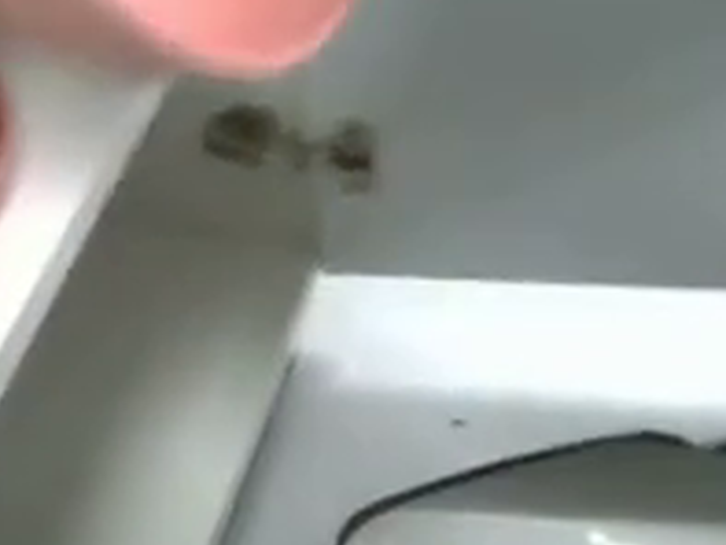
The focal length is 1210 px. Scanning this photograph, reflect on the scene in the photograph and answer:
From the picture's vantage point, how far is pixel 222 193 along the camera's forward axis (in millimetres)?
735

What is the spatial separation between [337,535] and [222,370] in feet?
0.465

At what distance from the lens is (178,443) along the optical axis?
696 mm

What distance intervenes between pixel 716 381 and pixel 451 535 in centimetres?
23.5

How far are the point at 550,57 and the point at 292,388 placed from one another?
0.326m

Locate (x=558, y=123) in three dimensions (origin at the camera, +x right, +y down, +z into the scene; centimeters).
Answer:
(10.5, -8.1, 67.2)

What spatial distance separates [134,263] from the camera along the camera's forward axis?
76.9cm

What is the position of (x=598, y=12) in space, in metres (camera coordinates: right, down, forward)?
(0.116, -0.129, 0.615)

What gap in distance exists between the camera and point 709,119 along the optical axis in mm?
662

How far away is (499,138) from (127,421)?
26.8 cm

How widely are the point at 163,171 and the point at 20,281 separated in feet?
1.035

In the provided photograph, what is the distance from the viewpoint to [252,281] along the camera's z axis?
769 mm

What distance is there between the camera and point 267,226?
0.753 meters

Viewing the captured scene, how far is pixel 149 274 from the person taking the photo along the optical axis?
0.766 m

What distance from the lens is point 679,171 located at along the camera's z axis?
2.266ft

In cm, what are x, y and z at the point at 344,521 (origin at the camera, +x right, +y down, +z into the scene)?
(-1.3, 16.2, 79.7)

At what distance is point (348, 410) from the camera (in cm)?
85.0
